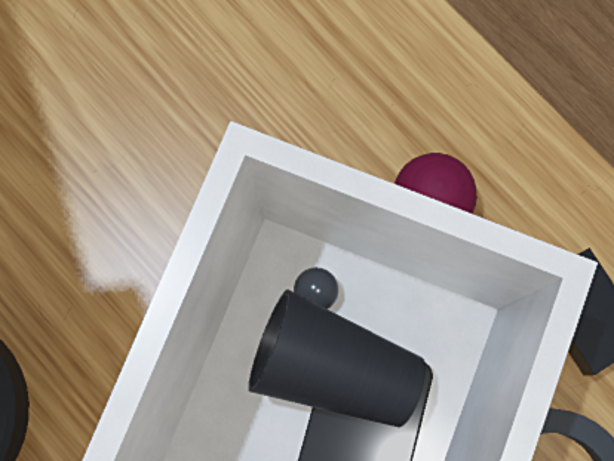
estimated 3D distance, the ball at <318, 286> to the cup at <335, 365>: 6.8 cm
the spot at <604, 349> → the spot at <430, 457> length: 13.5 cm
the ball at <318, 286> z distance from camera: 57.7 cm
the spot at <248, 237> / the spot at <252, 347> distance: 7.9 cm
